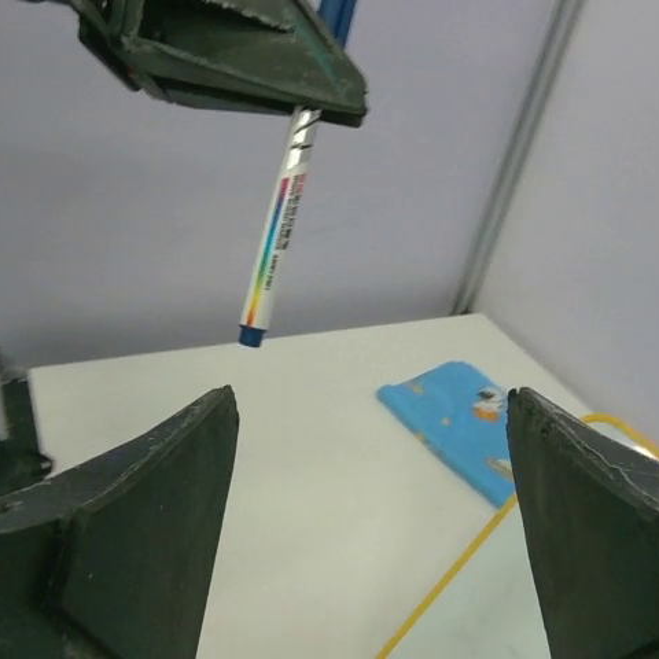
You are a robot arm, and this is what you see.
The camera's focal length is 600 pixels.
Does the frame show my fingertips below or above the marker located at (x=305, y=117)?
below
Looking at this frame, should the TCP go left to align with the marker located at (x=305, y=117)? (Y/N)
Y
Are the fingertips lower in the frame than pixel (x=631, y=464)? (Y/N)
N
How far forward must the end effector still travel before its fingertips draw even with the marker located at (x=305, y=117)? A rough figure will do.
around 118 mm
